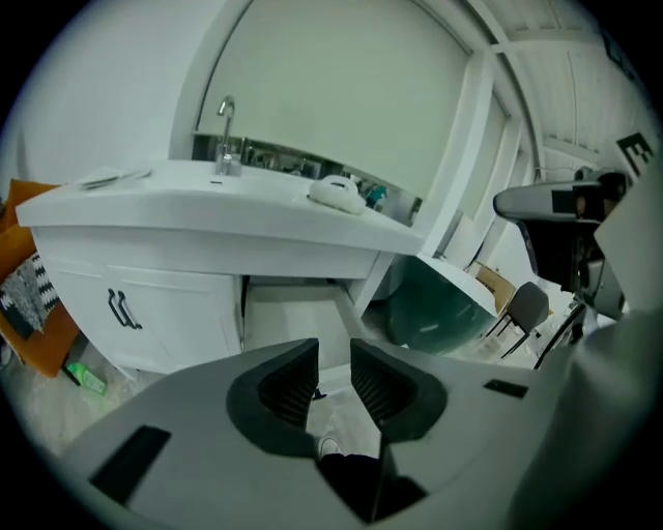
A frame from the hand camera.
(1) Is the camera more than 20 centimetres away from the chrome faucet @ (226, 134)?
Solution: Yes.
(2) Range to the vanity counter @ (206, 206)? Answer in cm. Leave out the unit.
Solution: 14.7
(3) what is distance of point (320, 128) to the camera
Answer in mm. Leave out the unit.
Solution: 639
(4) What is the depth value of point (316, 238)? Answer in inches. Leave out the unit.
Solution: 8.9
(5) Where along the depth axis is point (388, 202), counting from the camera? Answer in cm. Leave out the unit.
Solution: 151.2
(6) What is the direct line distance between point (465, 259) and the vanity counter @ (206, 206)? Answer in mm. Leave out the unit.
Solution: 2356
